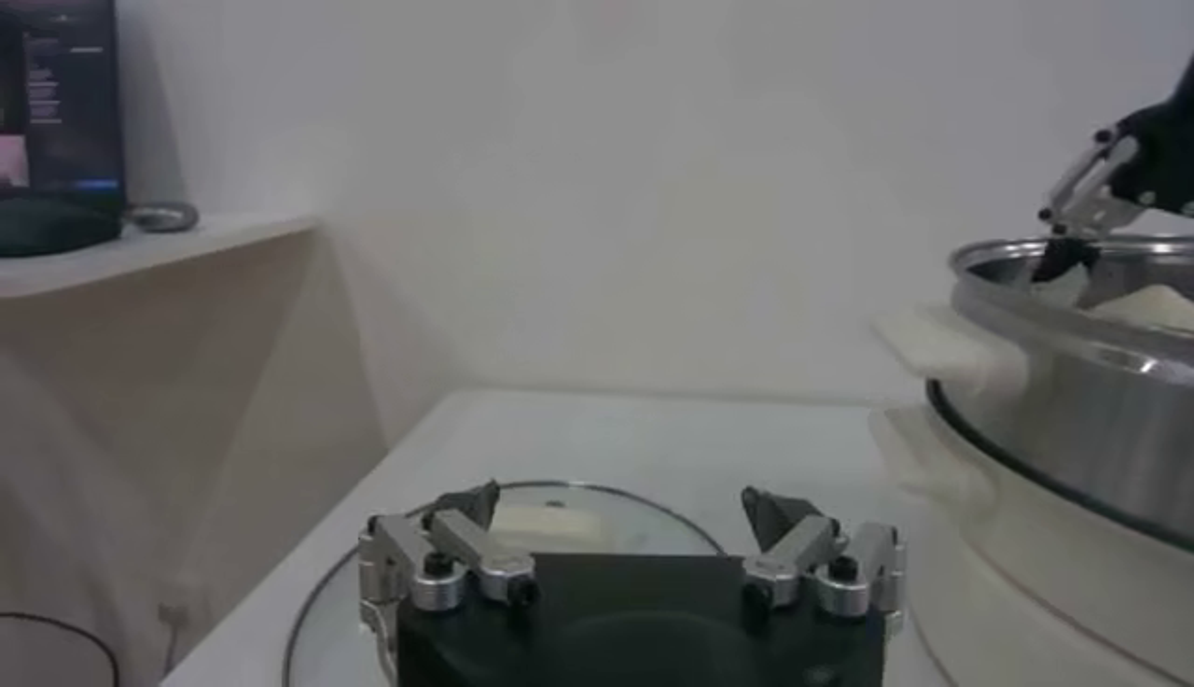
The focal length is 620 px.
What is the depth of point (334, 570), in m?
0.417
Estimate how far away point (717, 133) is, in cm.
60.7
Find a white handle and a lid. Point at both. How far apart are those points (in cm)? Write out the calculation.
White handle: at (943, 346), depth ≈ 26.3 cm
Lid: at (333, 650), depth ≈ 35.6 cm
Difference across the image ≈ 35.0 cm
Depth difference = 35.6 - 26.3 = 9.3 cm
Total distance = √(difference across the image² + depth difference²) = √(35.0² + 9.3²) = 36.2 cm
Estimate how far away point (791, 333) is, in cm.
65.3
